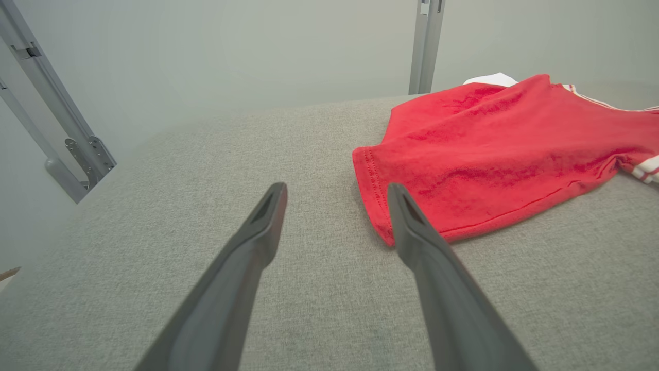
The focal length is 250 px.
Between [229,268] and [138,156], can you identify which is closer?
[229,268]

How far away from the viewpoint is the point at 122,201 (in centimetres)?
27.7

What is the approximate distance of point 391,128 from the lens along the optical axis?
293mm

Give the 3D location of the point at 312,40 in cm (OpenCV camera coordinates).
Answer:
(-5.1, -35.5, 66.5)

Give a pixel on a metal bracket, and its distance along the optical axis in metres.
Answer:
(90,156), 0.755 metres

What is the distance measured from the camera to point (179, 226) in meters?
0.23

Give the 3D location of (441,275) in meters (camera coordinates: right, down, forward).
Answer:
(0.029, 0.027, 0.066)

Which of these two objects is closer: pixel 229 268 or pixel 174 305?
pixel 229 268

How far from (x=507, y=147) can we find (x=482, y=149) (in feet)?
0.10

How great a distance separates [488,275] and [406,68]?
0.68 metres

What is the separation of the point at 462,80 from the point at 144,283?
0.88 metres

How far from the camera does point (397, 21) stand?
655 mm

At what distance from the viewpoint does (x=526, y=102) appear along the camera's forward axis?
360 mm

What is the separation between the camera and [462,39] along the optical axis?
2.293ft

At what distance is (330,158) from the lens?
295 millimetres

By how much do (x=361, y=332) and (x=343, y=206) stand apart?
104mm

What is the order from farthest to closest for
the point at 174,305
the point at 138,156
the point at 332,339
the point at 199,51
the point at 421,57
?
the point at 421,57 → the point at 199,51 → the point at 138,156 → the point at 174,305 → the point at 332,339

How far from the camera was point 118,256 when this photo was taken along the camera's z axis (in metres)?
0.21
